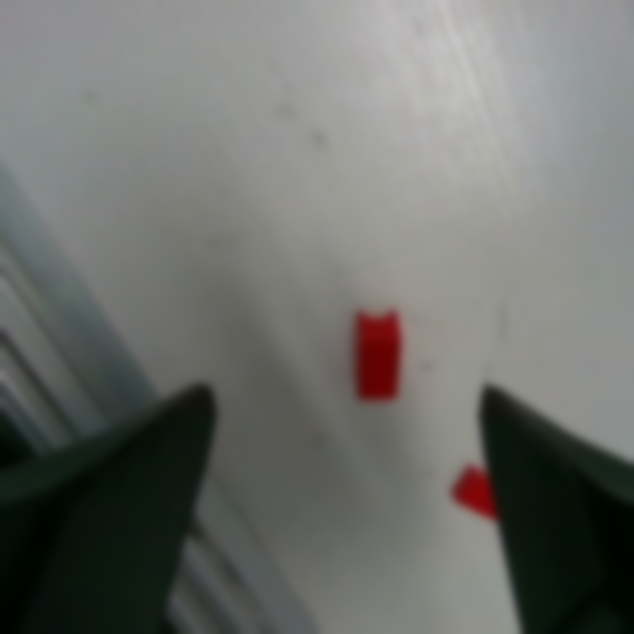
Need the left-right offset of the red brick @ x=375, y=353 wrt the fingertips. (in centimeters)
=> 0.9 centimetres right
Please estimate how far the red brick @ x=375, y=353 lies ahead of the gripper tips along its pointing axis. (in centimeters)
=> 4.4 centimetres
